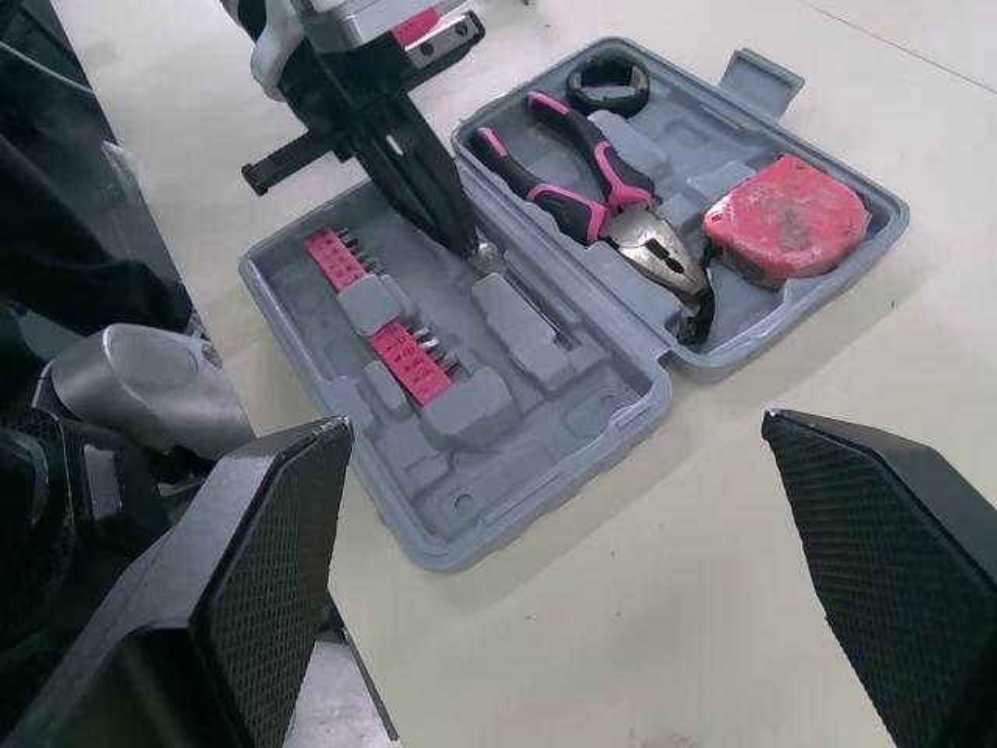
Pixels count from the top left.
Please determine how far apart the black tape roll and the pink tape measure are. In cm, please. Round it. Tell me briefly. Just about 14cm.
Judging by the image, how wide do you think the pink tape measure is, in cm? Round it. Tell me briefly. I'd say 6cm.
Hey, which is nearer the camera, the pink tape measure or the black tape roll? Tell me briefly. I'd say the pink tape measure.
